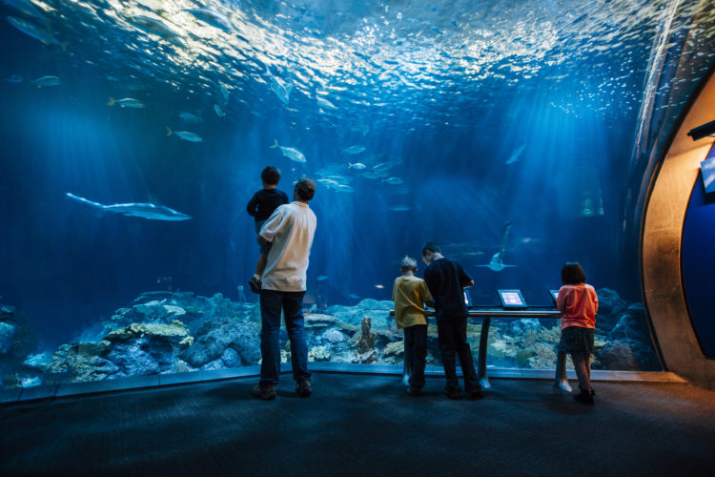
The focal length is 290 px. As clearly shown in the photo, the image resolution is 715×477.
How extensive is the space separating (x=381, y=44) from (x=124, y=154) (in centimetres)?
2107

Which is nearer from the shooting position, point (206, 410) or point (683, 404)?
point (206, 410)

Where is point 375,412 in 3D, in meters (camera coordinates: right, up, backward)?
(0.14, -1.38, -2.28)

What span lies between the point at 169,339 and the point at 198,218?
612 inches

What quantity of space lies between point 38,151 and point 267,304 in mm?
24009

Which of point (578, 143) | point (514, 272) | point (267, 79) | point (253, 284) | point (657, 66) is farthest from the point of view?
point (514, 272)

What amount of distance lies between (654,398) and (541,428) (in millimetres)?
1845

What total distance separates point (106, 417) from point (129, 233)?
23357mm

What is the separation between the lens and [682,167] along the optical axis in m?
3.68

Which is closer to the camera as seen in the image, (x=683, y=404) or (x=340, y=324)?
(x=683, y=404)

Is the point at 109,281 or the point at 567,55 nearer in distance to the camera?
the point at 567,55

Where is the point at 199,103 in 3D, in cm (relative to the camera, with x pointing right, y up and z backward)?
(-758, 648, -1378)

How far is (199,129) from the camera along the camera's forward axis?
16703 mm

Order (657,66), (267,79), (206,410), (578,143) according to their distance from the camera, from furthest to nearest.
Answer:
(578,143), (267,79), (657,66), (206,410)

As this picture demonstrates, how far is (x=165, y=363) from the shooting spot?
282 inches

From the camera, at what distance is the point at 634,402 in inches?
107

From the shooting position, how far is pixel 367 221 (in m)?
29.8

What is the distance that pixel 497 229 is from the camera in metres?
26.9

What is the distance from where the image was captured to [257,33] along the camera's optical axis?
886 cm

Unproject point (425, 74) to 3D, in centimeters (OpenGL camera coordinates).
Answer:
(261, 626, -1098)

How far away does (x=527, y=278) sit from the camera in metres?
22.2

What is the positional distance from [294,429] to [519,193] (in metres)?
26.8

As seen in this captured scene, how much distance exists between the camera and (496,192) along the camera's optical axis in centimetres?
2412
